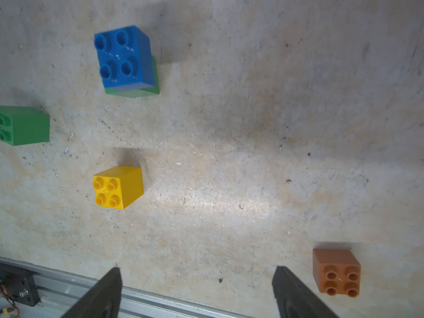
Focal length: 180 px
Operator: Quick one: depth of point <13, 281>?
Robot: 28.5 cm
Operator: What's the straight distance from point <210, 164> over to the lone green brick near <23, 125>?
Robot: 21.3 cm
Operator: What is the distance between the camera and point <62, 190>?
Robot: 23.6 cm
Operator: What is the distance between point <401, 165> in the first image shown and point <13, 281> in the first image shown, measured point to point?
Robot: 56.1 cm
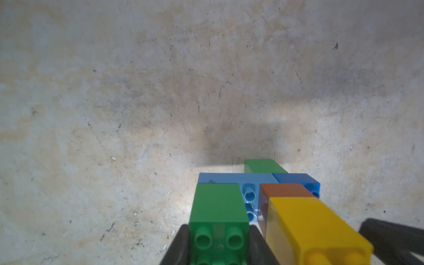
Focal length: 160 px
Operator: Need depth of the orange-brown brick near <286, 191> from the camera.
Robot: 10.3 cm
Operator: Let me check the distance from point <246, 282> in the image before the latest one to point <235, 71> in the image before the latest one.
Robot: 21.4 cm
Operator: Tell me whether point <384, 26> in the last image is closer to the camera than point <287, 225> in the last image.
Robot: no
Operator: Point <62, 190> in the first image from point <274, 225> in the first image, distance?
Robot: 28.2 cm
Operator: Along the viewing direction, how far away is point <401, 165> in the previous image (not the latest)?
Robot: 15.3 cm
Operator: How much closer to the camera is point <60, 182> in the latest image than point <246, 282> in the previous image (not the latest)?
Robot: 3.4 cm
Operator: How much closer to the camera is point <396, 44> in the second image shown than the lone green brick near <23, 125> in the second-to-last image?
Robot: 2.6 cm
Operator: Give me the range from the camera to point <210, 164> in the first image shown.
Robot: 18.4 cm
